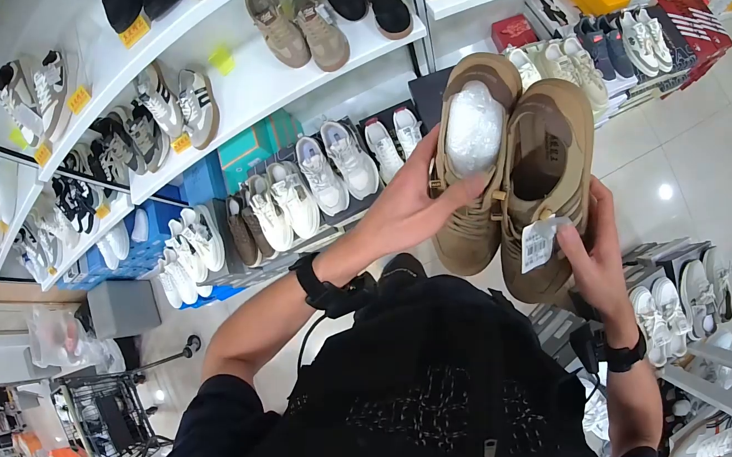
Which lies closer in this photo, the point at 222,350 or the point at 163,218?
the point at 222,350

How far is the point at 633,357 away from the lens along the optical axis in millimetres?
286

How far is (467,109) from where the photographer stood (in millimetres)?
283

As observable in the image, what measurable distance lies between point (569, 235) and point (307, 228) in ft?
2.911

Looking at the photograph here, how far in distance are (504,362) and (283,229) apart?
2.991 ft

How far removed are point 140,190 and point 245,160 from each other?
405 mm

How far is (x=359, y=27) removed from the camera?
83.5cm

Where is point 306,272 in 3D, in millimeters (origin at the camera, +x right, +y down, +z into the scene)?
(-61, 45, 347)

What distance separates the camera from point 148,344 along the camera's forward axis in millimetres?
1752

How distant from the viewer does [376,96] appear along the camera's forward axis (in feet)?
5.082

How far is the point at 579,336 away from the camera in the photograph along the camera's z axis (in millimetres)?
353

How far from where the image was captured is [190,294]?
4.458 feet

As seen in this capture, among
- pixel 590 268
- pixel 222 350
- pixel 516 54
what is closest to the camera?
pixel 590 268

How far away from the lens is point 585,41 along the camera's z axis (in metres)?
0.883

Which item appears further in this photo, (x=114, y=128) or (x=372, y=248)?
(x=114, y=128)

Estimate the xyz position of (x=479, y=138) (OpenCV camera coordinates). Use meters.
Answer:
(0.103, -0.082, 0.292)

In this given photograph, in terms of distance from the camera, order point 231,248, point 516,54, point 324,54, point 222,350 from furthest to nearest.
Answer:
point 231,248 → point 516,54 → point 324,54 → point 222,350

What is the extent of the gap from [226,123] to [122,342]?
1.768 metres

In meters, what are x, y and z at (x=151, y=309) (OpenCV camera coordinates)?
(-1.351, 0.521, 1.797)

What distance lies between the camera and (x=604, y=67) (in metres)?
0.887

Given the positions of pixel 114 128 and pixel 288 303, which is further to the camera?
pixel 114 128

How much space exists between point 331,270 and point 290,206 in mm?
748

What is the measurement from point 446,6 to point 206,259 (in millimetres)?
1142
